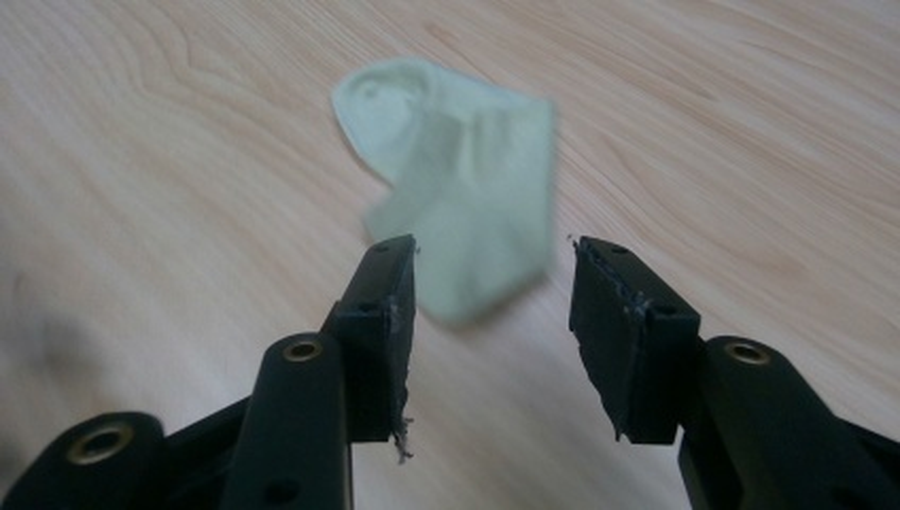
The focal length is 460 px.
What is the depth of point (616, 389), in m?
0.081
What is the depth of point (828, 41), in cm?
24.4
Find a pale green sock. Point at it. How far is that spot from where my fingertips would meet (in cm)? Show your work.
Where the fingertips would meet: pixel (485, 281), depth ≈ 11.2 cm
Pale green sock: pixel (451, 134), depth ≈ 21.6 cm
Ahead = object depth − fingertip depth = 21.6 − 11.2 = 10.4 cm
Right of the fingertips ≈ -0.8 cm
Down from the fingertips ≈ -6.3 cm
Straight-line distance = √(ahead² + right² + down²) = √(10.4² + (-0.8)² + (-6.3)²) = 12.2 cm
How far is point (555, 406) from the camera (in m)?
0.166
